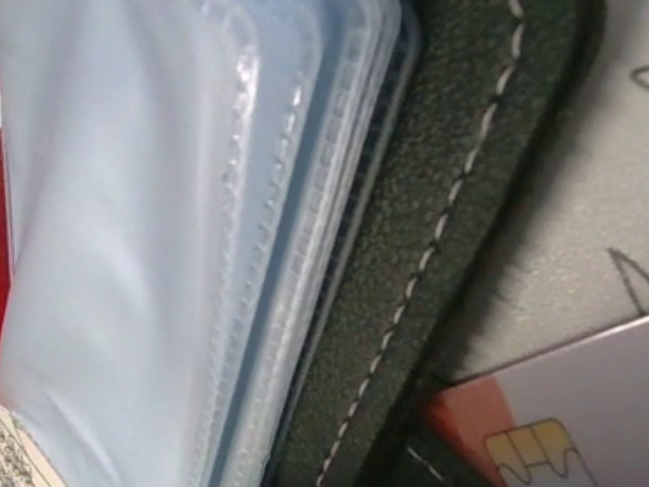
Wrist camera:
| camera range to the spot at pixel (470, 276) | 5.9 centimetres |
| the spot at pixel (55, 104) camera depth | 7.9 centimetres |
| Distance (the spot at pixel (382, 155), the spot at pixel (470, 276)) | 1.2 centimetres |
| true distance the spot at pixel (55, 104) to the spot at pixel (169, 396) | 3.3 centimetres |
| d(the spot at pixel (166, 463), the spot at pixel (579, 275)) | 5.2 centimetres |
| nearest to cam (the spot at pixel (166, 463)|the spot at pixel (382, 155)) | The spot at pixel (382, 155) |
